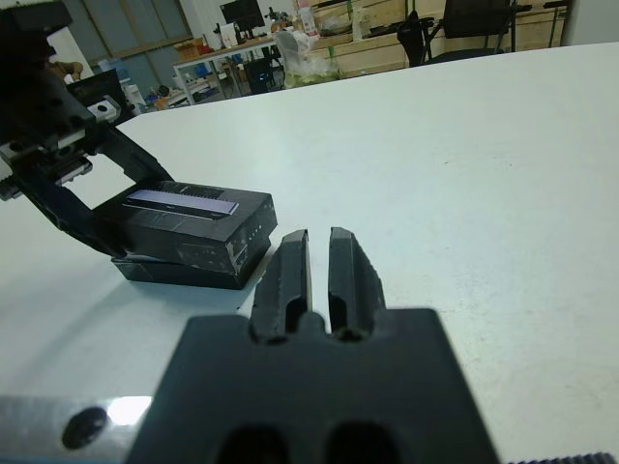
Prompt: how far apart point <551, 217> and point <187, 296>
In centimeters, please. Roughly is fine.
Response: Best guess: 24 centimeters.

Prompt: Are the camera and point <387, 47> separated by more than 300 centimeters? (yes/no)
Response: no

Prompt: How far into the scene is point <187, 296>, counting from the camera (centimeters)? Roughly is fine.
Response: Roughly 20 centimeters from the viewpoint.

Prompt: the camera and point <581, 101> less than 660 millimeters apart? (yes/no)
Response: yes

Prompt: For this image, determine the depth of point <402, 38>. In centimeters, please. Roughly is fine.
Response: Around 185 centimeters.

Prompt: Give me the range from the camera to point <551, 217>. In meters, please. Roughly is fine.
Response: Roughly 0.18 meters.

